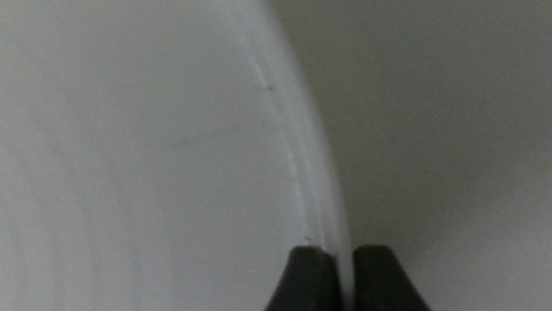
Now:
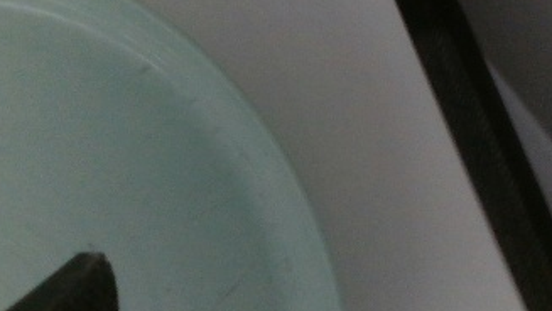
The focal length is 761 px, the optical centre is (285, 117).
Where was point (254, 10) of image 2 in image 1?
out of view
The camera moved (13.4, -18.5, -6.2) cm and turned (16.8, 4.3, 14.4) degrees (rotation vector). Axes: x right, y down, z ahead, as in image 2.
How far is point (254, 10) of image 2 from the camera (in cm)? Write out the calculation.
In image 1: out of view, so can't triangulate
Estimated depth ≈ 18.1 cm
